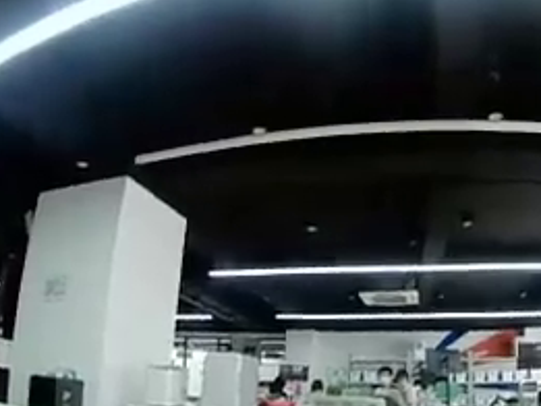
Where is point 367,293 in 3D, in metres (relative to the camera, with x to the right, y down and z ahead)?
(1.233, 1.109, 5.341)

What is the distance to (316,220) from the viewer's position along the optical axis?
15.310 ft

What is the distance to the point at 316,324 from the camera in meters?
5.559

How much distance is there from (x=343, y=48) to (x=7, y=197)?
11.917 ft

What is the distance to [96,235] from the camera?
11.213ft

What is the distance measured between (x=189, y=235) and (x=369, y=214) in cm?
209.2

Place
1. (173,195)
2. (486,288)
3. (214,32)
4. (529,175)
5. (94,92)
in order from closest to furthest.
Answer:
1. (214,32)
2. (94,92)
3. (529,175)
4. (173,195)
5. (486,288)

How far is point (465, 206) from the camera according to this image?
4126 millimetres

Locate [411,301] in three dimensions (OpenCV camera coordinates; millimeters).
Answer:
(1814, 1207, 5304)

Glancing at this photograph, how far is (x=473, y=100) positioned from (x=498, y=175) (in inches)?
37.42

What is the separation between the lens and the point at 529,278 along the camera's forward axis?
201.19 inches

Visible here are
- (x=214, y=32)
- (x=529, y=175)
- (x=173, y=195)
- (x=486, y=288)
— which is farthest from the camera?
(x=486, y=288)

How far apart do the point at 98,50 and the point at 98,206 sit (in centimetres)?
141.3

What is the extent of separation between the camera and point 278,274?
5408mm

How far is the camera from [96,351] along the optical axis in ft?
9.680

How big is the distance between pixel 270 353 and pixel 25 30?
446.9cm

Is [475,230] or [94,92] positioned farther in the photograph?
[475,230]

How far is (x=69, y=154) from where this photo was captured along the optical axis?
3.586 metres

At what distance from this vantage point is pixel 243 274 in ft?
17.818

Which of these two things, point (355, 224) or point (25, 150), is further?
point (355, 224)

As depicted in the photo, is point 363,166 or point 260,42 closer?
point 260,42

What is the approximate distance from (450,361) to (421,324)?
25.26 inches

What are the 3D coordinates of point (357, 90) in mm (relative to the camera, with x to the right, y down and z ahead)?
(603, -813, 2987)
